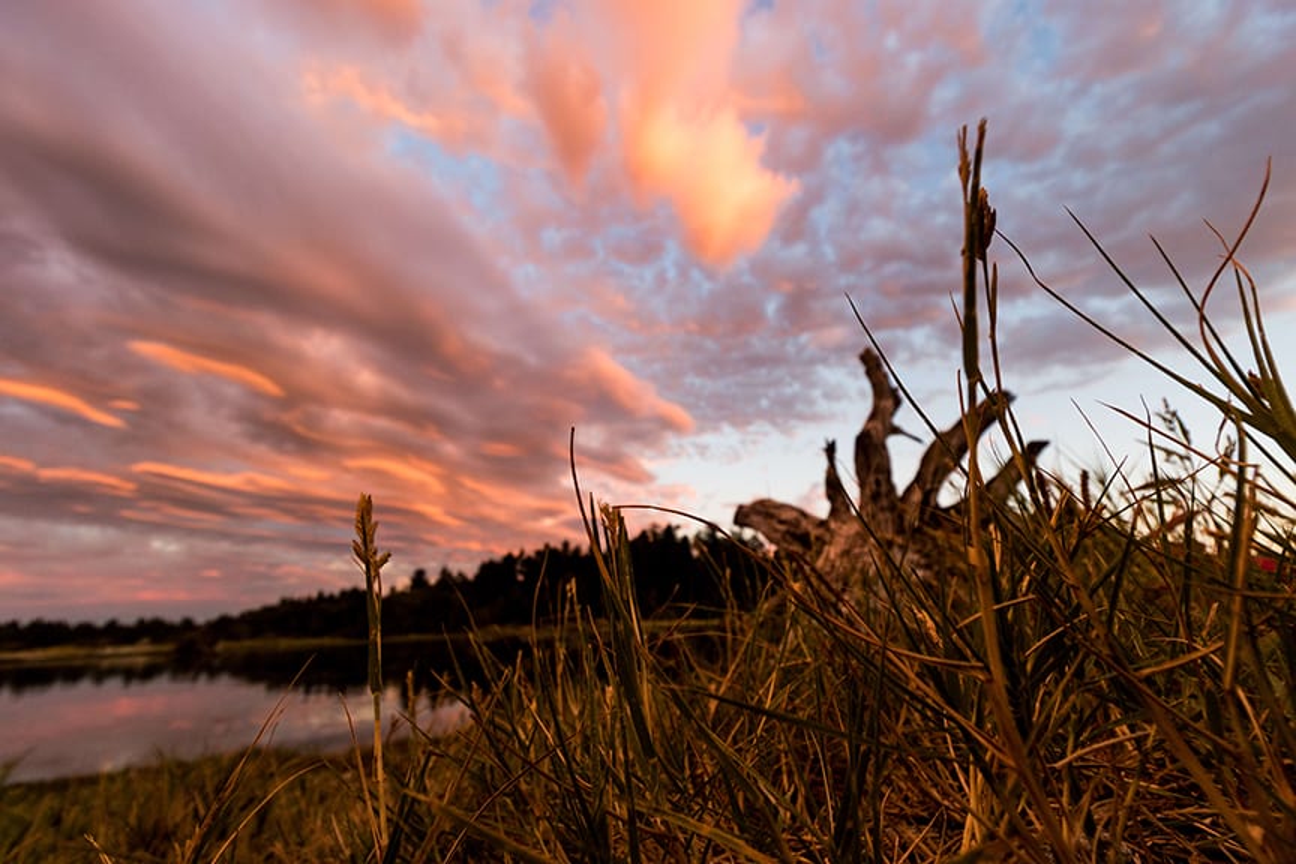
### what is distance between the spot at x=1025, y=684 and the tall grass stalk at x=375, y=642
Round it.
It's about 53 cm.

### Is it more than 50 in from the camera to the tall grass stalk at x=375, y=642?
no

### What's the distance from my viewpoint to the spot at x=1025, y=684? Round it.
Its depth is about 64 cm.

